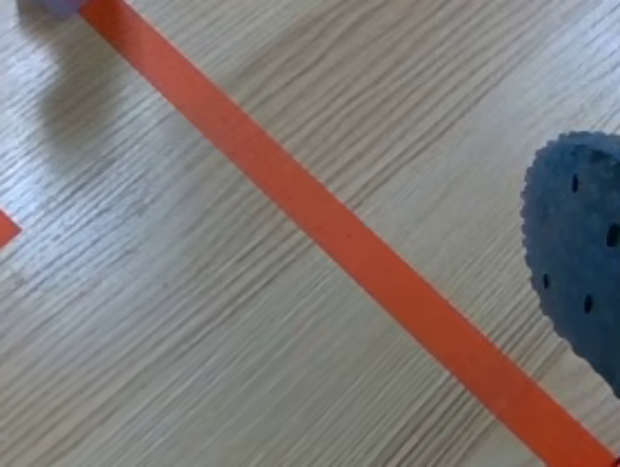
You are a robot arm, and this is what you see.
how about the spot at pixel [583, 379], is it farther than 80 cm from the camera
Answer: No.
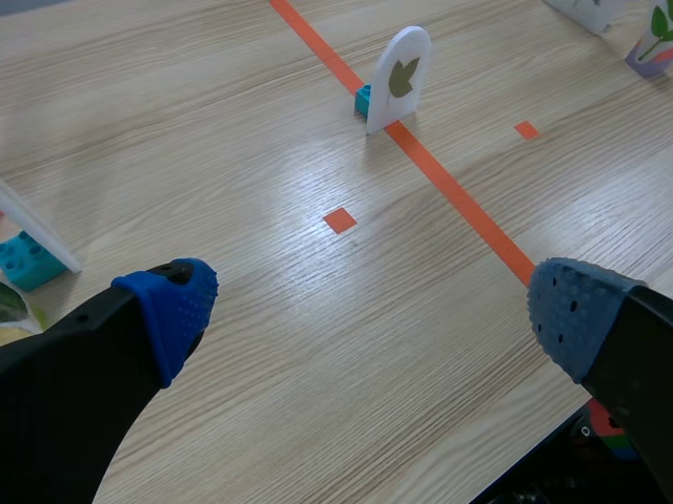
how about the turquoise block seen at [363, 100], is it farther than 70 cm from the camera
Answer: No.
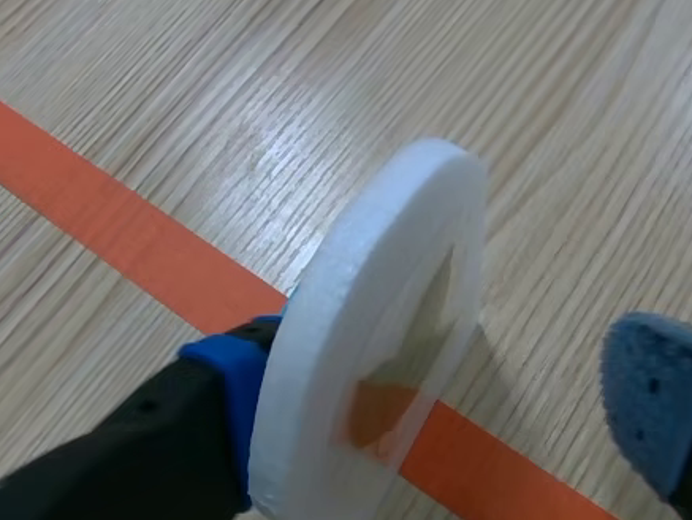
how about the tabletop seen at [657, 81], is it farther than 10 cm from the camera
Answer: Yes.
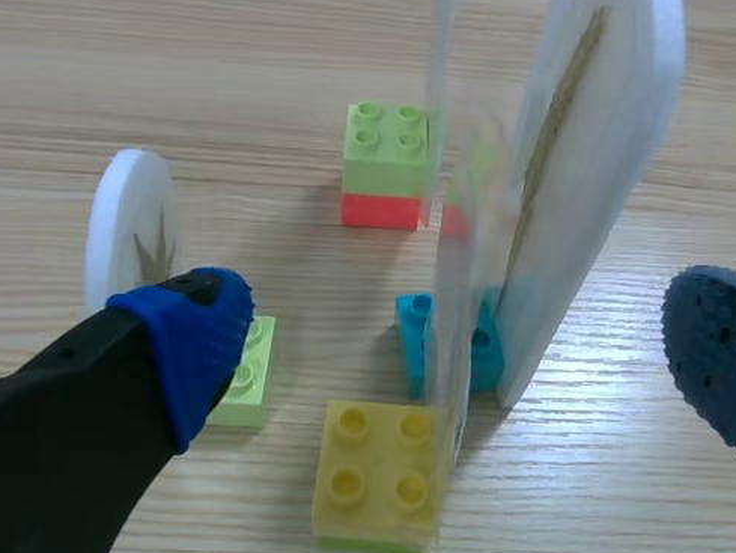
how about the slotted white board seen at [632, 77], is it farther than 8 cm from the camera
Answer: Yes.
